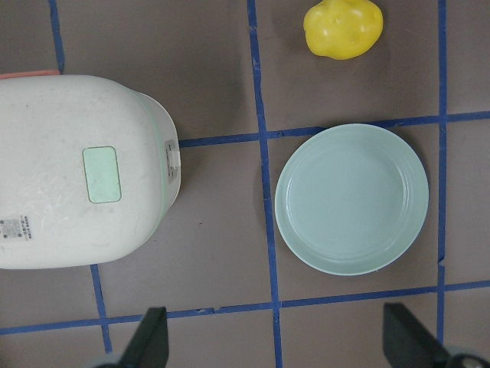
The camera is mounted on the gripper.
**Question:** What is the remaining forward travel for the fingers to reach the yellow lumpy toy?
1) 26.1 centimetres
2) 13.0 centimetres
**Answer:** 1) 26.1 centimetres

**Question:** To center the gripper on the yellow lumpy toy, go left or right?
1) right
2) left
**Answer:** 1) right

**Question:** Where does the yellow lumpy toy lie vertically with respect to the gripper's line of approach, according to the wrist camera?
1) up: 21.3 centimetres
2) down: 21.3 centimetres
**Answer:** 1) up: 21.3 centimetres

